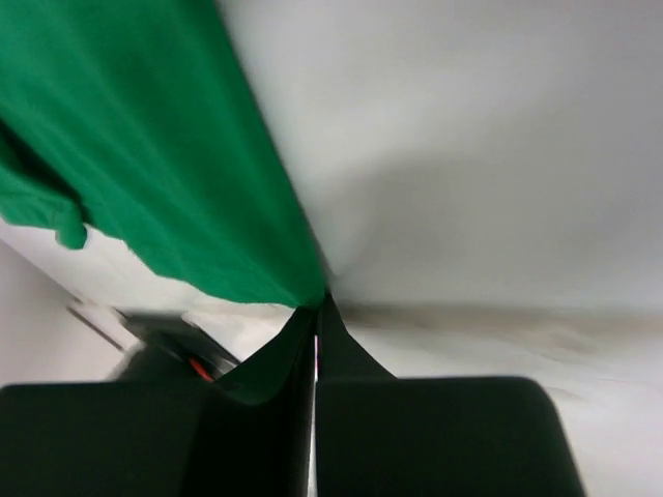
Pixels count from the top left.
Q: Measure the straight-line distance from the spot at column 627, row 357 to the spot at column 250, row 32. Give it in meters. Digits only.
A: 0.11
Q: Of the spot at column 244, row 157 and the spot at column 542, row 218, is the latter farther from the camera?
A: no
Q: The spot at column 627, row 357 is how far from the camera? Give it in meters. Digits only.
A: 0.09
